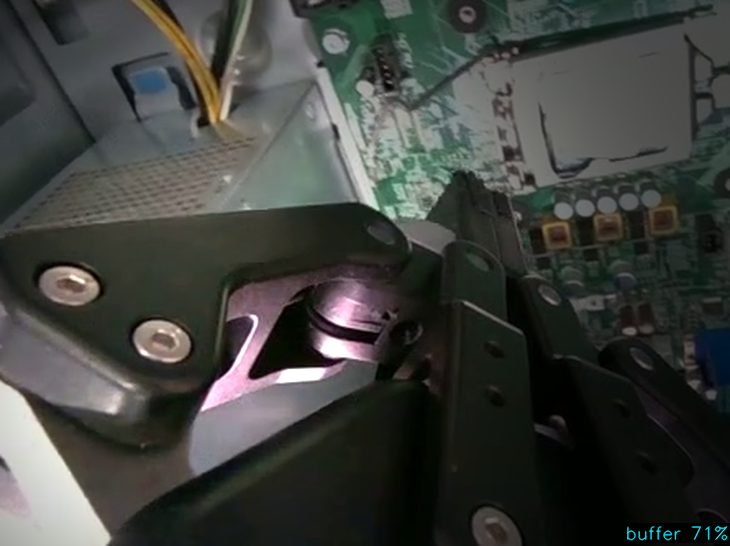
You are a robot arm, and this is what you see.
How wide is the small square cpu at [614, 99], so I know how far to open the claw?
About 2 in
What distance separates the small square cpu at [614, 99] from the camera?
About 8 in
